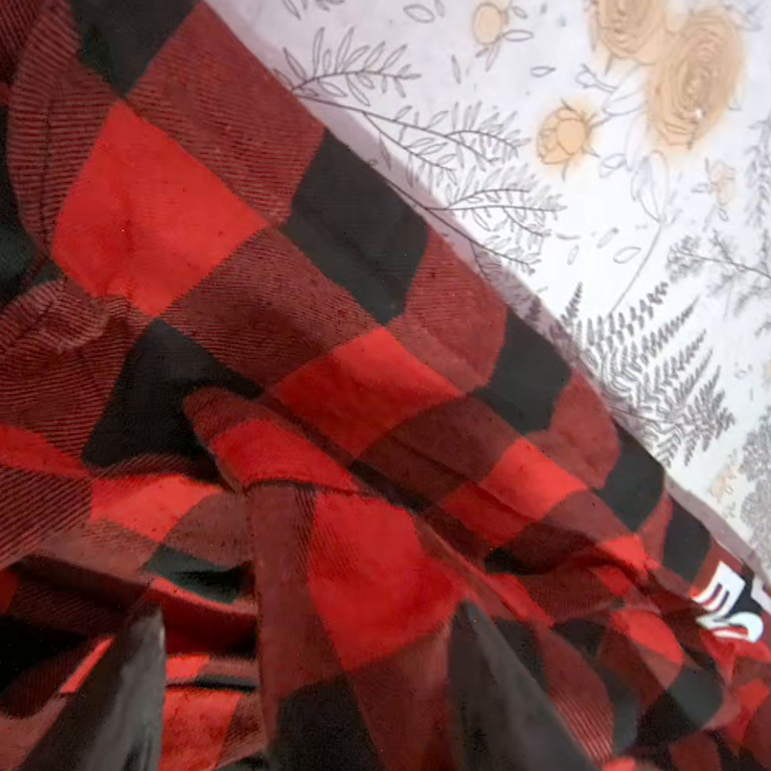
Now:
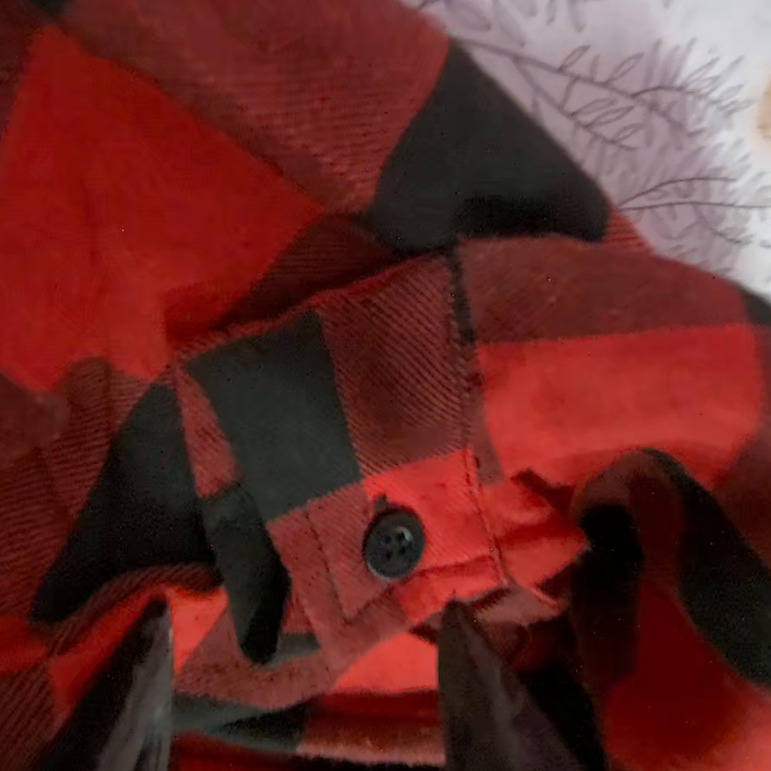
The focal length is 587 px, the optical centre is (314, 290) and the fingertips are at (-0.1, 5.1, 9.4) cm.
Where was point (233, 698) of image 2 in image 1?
[200, 554]
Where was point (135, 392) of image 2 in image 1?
[144, 322]
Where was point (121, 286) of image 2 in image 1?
[141, 247]
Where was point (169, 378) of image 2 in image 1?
[166, 317]
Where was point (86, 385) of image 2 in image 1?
[115, 314]
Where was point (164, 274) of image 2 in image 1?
[167, 244]
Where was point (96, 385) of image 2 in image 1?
[120, 316]
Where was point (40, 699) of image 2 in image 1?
[84, 495]
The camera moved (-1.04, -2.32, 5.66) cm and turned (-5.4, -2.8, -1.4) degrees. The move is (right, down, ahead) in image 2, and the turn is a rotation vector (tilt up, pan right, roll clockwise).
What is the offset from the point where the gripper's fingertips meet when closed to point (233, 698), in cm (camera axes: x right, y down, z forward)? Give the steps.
Same point in image 1: (200, 554)
Lens distortion: small
Without the rotation = (200, 554) rotated by (5.4, 2.8, 1.4) degrees = (228, 486)
Shift in y = 486 - 698 = -212 px
Pixels from centre = 486 - 290 = 196 px
Depth = (focal length * move down - pixels from centre * move ahead) / shift = (587 * (-2.32) - 196 * 5.66) / (-212) = (-1361.84 - 1109.36) / (-212) = -2471.2 / (-212) = 11.7 cm
Right of the camera: about -1.6 cm
Down from the camera: about 7.6 cm
Offset = (right, down, depth) - fingertips = (-1.6, 7.6, 11.7) - (-0.1, 5.1, 9.4) = (-1.5, 2.5, 2.3) cm
Would closing now pinch that exact spot? no
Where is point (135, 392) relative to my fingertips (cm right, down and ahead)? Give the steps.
Same point in image 1: (144, 322)
Lens distortion: small
Without the rotation = (144, 322) rotated by (5.4, 2.8, 1.4) degrees = (175, 263)
Shift in y = 263 - 392 = -129 px
Pixels from centre = 263 - 290 = -27 px
Depth = (focal length * move down - pixels from centre * move ahead) / shift = (587 * (-2.32) - (-27) * 5.66) / (-129) = (-1361.84 - (-152.82)) / (-129) = -1209.02 / (-129) = 9.4 cm
Right of the camera = (x - centre x) * depth / focal length = (135 - 314) * 9.4 / 587 = -2.9 cm
Down from the camera = (y - centre y) * depth / focal length = (392 - 290) * 9.4 / 587 = 1.6 cm
Offset = (right, down, depth) - fingertips = (-2.9, 1.6, 9.4) - (-0.1, 5.1, 9.4) = (-2.8, -3.5, 0.0) cm
Would closing now pinch that exact spot? no
